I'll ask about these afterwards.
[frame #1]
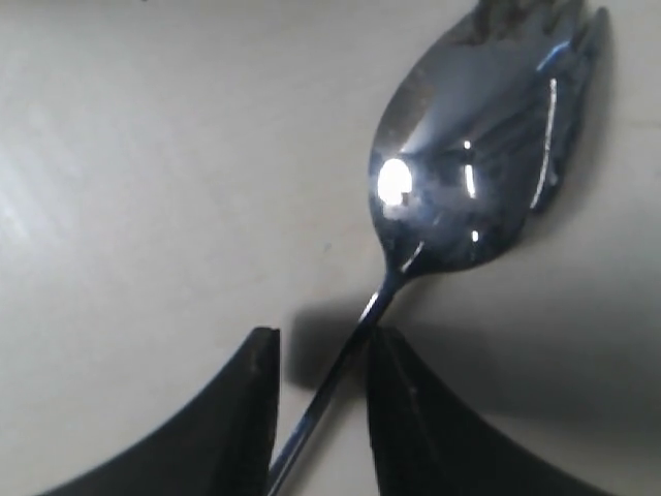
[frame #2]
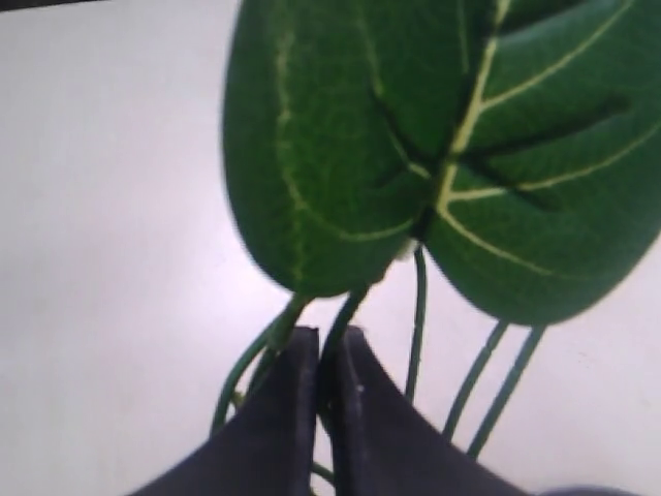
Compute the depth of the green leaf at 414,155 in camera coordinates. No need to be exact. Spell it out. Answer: eight centimetres
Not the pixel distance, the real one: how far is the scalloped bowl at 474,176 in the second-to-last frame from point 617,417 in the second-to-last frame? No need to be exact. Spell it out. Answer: seven centimetres
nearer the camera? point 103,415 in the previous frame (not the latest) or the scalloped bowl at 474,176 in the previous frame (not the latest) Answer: the scalloped bowl at 474,176 in the previous frame (not the latest)
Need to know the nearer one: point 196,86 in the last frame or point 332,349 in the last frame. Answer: point 332,349 in the last frame
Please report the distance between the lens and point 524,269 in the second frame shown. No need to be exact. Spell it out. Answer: nine centimetres
